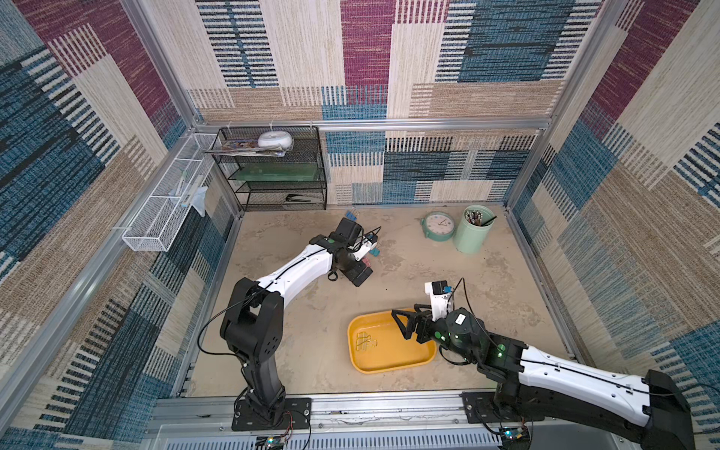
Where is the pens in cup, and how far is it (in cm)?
(476, 218), 95.1 cm
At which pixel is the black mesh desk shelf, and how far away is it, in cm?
(269, 168), 104.8 cm
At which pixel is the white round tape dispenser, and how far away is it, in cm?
(271, 140), 90.8 cm
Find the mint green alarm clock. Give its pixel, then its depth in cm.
(436, 226), 112.5 cm
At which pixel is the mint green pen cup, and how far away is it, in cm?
(471, 235), 99.0 cm
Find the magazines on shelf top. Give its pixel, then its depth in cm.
(246, 147), 93.3 cm
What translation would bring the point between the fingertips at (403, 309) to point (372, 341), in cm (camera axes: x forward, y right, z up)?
10.8, -8.0, -12.4
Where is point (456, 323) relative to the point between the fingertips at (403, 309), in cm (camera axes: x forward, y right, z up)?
-18.4, 8.0, 2.0
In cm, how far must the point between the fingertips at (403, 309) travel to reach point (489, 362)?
24.4
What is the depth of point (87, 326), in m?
0.584
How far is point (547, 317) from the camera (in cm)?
92.6
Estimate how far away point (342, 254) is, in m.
0.680
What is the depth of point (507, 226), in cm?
116.7
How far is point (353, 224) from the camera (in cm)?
73.7
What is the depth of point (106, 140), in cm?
63.3
